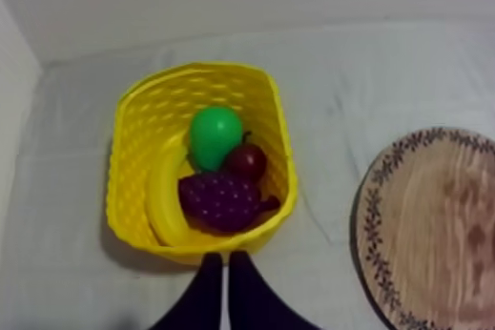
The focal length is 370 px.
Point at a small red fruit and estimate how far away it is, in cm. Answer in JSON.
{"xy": [249, 160], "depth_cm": 43.0}
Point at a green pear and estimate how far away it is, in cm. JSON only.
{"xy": [214, 135], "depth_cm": 44.4}
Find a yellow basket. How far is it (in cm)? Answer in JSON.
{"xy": [132, 143], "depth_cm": 42.0}
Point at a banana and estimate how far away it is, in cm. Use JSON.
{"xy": [164, 204], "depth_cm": 42.6}
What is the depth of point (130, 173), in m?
0.407
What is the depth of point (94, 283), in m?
0.409
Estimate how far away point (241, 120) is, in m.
0.476
